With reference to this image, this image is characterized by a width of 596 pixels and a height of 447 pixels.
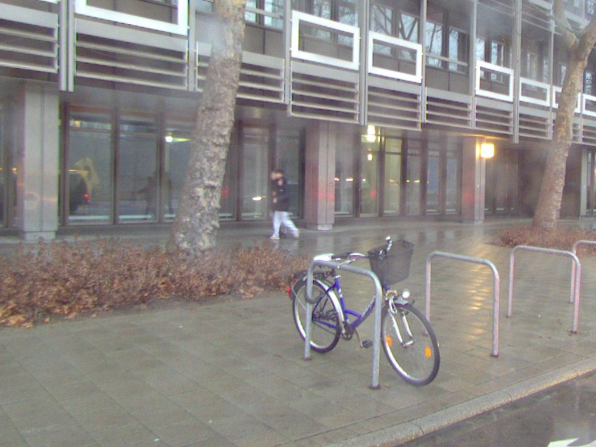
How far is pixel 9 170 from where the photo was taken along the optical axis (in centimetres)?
1474

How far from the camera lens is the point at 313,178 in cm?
1715

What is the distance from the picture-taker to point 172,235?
876 cm

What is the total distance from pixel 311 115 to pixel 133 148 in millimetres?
15595

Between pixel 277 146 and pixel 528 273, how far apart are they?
49.1 ft

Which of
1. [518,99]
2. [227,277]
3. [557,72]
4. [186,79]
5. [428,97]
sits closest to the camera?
[227,277]

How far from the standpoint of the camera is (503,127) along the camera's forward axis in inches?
781

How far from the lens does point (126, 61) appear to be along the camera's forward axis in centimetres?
1206

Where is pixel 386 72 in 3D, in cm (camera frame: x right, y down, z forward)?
(251, -407, 1627)

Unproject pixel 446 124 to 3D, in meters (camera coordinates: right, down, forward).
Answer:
(5.02, -3.23, 19.46)

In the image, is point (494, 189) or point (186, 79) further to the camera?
point (494, 189)

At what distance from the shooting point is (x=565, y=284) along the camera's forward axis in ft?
29.2

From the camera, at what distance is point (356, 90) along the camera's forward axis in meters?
15.6

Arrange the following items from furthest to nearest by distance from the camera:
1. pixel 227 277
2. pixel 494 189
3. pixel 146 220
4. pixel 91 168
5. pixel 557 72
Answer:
1. pixel 91 168
2. pixel 494 189
3. pixel 557 72
4. pixel 146 220
5. pixel 227 277

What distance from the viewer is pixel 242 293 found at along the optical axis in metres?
7.83

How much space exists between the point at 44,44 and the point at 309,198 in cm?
788

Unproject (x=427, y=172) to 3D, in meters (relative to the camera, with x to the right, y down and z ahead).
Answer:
(5.29, -1.98, 23.63)

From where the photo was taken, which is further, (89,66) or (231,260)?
(89,66)

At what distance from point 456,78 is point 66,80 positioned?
1295 cm

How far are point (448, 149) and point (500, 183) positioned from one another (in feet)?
20.8

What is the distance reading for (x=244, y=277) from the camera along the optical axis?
8.00 metres

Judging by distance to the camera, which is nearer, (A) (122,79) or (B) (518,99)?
(A) (122,79)

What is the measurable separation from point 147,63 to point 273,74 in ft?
9.15
